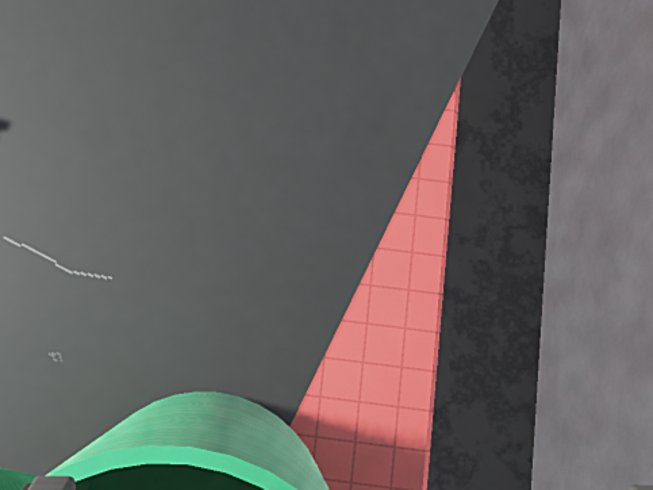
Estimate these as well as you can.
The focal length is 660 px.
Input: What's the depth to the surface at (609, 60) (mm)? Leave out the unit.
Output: 873
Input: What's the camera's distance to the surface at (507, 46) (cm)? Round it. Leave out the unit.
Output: 102
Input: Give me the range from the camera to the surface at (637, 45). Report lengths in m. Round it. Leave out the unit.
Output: 0.81
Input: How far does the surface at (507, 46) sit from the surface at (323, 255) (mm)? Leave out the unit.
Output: 887
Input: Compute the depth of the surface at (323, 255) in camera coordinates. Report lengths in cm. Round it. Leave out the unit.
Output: 23
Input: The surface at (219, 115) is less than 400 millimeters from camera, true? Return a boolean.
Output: True
